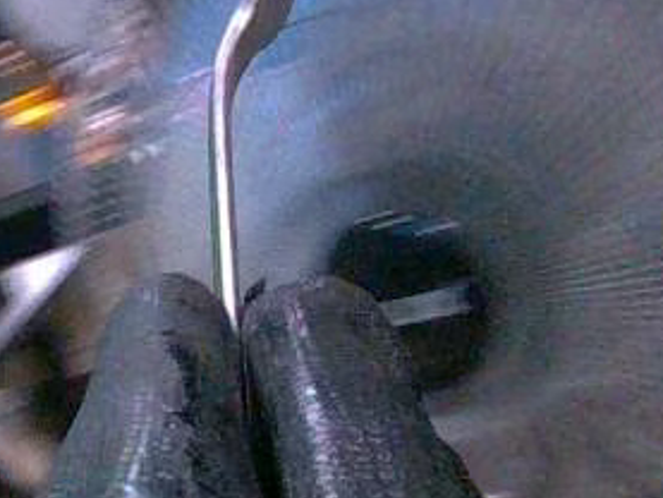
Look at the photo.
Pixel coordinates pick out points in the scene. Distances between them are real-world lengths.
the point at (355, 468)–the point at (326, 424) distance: 0.5 cm
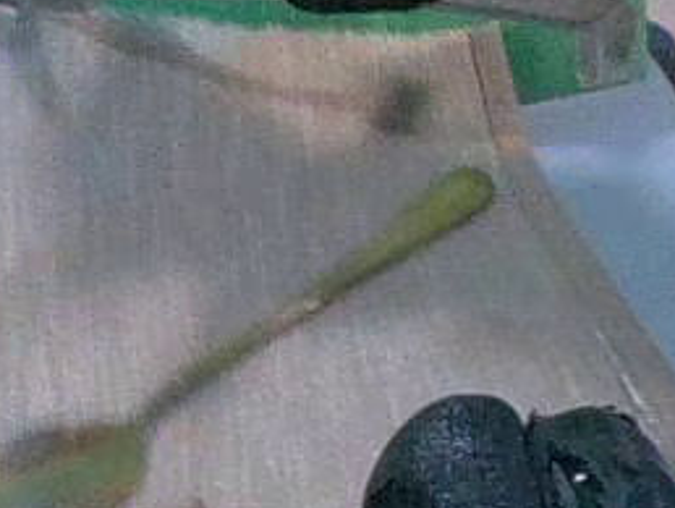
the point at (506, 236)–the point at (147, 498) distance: 11.9 cm
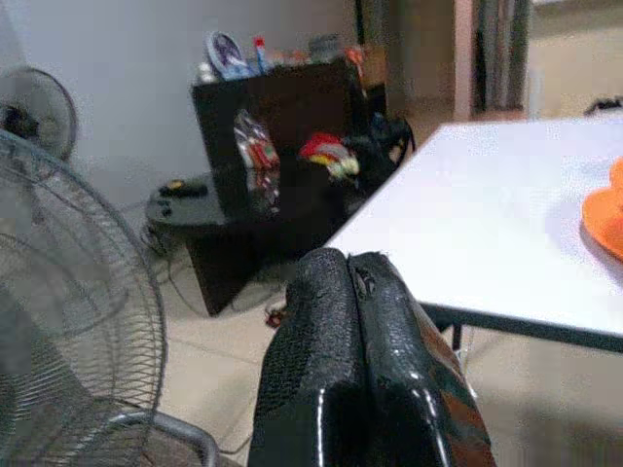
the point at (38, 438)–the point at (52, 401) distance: 2.8 cm
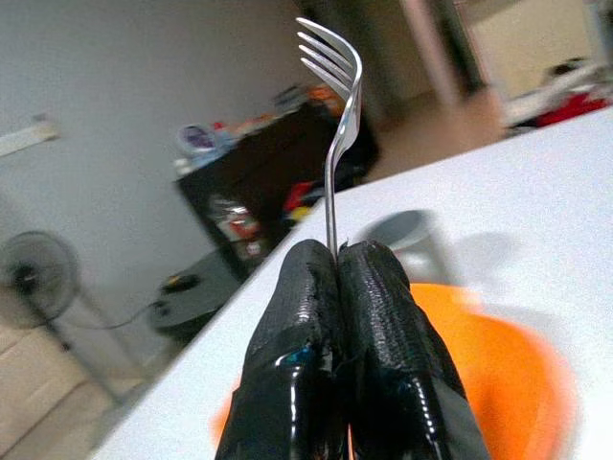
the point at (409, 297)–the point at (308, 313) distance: 2.1 cm
